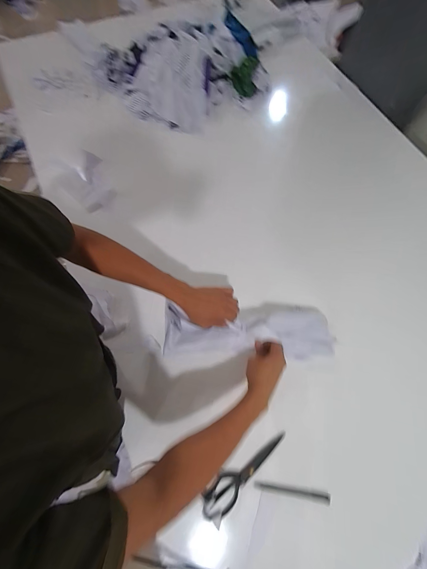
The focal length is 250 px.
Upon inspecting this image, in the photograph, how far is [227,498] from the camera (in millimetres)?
519

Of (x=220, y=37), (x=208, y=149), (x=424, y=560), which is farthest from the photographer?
(x=220, y=37)

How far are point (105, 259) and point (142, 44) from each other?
1087 mm

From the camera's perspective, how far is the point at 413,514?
0.541 meters

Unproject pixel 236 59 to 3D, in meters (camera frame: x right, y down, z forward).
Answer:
(0.086, -0.856, 0.954)

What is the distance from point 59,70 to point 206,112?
656mm

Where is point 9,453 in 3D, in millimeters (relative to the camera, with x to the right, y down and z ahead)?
(-161, 133, 197)

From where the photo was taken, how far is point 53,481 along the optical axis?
0.744ft

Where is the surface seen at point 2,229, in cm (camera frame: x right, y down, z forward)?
(-23.5, -6.2, 27.9)

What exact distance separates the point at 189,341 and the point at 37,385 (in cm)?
35.8

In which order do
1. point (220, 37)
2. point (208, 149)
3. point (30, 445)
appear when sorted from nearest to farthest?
point (30, 445)
point (208, 149)
point (220, 37)

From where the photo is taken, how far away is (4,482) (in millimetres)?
188

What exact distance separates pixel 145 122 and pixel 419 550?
1368mm

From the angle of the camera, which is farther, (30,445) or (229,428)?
(229,428)

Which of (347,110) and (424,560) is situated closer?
(424,560)

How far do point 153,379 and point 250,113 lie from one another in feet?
3.102

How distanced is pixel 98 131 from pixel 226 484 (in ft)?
3.850

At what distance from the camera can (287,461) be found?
1.814ft

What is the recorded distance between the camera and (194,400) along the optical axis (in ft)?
1.941

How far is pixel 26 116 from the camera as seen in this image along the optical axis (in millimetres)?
906

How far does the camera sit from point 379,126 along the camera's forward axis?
93.8 centimetres

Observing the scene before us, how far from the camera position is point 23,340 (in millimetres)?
242

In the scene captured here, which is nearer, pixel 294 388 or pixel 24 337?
pixel 24 337
